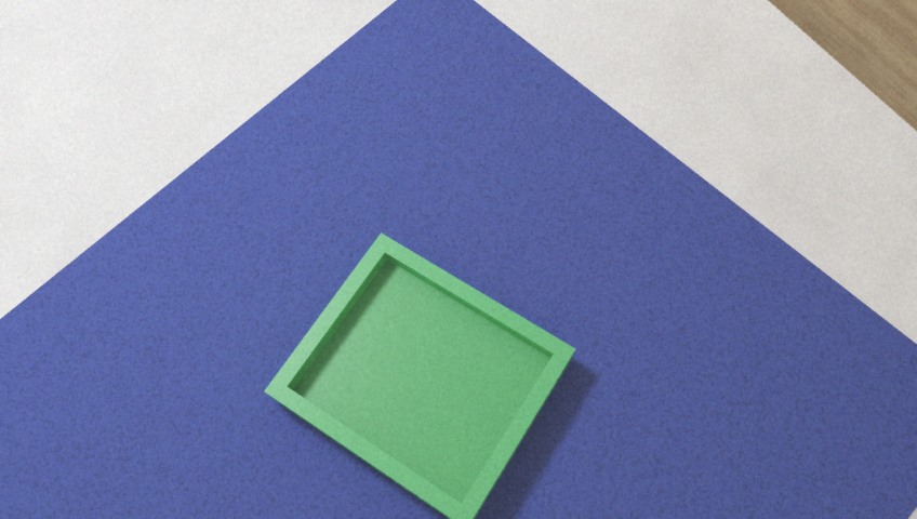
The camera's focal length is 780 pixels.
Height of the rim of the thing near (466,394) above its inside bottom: 0.8 centimeters
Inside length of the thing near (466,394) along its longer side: 8.1 centimeters
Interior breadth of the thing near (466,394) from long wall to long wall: 6.7 centimeters
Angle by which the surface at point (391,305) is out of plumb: 90°
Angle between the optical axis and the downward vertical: 22°
